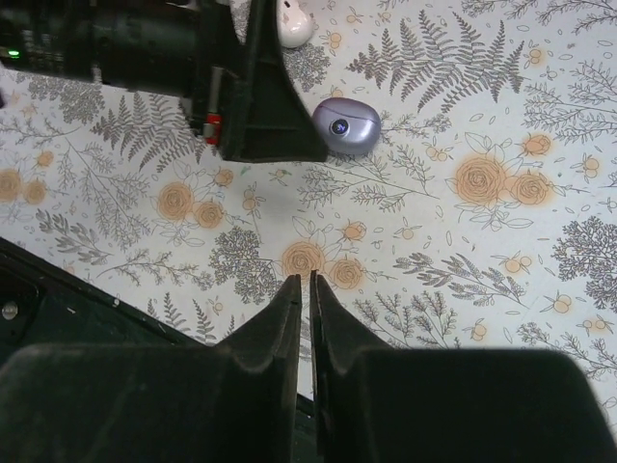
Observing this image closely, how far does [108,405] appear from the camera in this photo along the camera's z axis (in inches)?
1.24

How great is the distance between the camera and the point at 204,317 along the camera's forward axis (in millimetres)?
362

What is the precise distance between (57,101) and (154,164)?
15.6cm

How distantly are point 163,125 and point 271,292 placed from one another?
13.35 inches

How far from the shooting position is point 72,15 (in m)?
0.20

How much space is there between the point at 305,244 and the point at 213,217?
0.10 m

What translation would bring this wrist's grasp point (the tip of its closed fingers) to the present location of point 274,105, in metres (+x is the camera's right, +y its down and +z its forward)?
(-0.021, -0.104, 0.097)

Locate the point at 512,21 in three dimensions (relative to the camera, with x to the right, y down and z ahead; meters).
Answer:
(0.185, -0.194, 0.340)

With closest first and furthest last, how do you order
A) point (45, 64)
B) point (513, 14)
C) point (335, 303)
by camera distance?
point (335, 303), point (45, 64), point (513, 14)

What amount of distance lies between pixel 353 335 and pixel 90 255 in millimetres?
392

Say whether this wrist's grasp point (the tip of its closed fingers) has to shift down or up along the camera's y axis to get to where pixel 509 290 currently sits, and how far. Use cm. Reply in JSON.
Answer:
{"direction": "down", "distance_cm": 2.7}

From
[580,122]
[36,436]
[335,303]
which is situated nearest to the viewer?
[36,436]

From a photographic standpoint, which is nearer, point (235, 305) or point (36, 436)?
point (36, 436)

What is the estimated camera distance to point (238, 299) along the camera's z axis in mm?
358

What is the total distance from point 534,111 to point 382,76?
13.7 cm

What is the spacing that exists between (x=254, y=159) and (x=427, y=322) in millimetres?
198

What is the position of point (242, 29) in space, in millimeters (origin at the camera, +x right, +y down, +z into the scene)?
(-70, -217, 396)

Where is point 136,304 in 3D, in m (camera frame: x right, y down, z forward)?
(-0.173, 0.069, 0.378)

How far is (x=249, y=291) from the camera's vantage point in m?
0.36

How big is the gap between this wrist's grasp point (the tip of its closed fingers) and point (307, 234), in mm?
204

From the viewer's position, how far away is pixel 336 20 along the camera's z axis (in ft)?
1.23

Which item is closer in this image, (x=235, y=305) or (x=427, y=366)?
(x=427, y=366)

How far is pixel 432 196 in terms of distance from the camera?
0.34m

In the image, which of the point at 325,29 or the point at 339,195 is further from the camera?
the point at 325,29

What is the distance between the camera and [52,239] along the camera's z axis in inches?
16.09

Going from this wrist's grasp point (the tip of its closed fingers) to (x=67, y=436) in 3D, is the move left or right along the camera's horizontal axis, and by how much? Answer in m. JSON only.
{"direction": "left", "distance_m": 0.018}

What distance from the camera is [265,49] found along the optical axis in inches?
8.66
